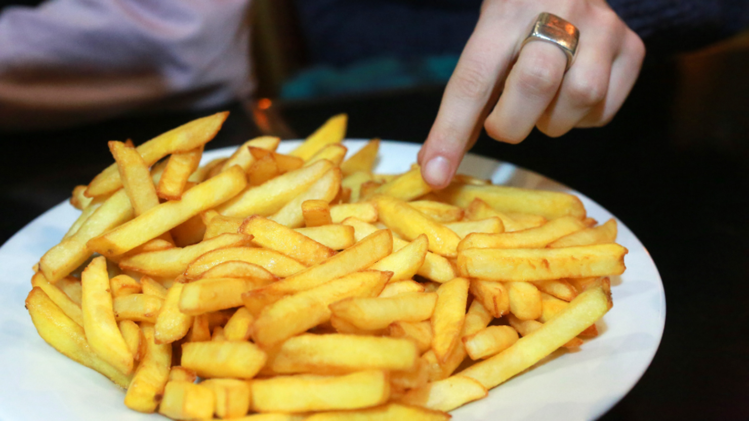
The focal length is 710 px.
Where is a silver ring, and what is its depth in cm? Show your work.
Location: (555, 34)
Edges: (533, 21), (577, 47)
Size in the image = √((577 − 533)² + (47 − 21)²) = 51 px
True size ≈ 2.1 cm
Depth = focal length × true size ÷ size in the image = 710 × 2.1 ÷ 51 = 29.2 cm
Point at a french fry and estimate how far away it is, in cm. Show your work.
Location: (541, 262)
Edges: (458, 265), (622, 260)
Size in the image = √((622 − 458)² + (265 − 260)²) = 164 px
True size ≈ 6.6 cm
Depth = focal length × true size ÷ size in the image = 710 × 6.6 ÷ 164 = 28.6 cm
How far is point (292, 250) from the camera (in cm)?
28.5
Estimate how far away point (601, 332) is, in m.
0.290
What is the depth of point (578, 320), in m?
0.269
